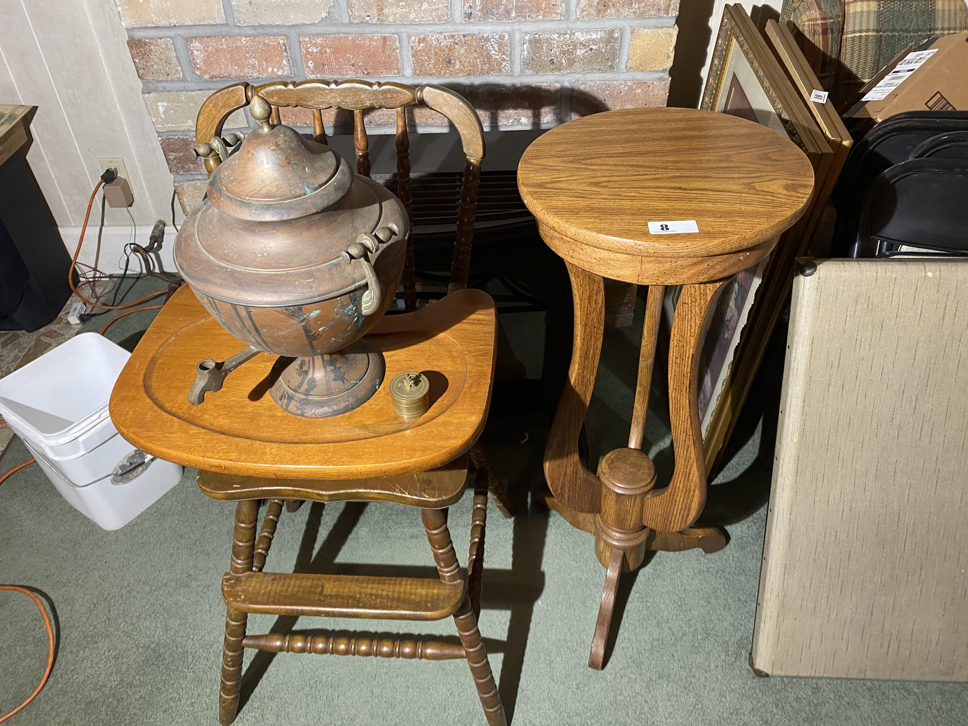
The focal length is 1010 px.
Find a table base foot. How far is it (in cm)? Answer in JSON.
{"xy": [653, 539], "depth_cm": 169.1}
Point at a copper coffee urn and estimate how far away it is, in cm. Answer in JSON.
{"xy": [296, 267], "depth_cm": 113.2}
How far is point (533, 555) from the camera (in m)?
1.755
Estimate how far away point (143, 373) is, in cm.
133.4
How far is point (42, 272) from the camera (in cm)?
223.2
